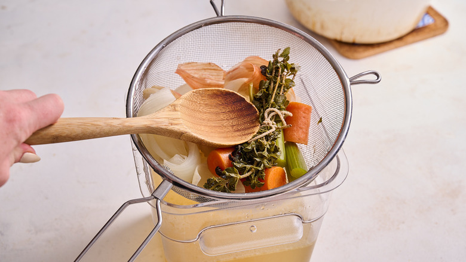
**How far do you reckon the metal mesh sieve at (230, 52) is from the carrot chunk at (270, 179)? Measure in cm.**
~19.5 centimetres

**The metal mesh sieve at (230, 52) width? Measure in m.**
Around 0.213 metres across.

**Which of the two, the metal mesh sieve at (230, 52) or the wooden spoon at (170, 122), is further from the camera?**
The farther one is the metal mesh sieve.

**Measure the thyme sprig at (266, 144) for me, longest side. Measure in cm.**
Roughly 13.0 centimetres.

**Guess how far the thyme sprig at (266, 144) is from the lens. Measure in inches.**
20.0 inches or so.

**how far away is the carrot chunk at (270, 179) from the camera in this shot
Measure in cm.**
I'd estimate 50.5 centimetres.

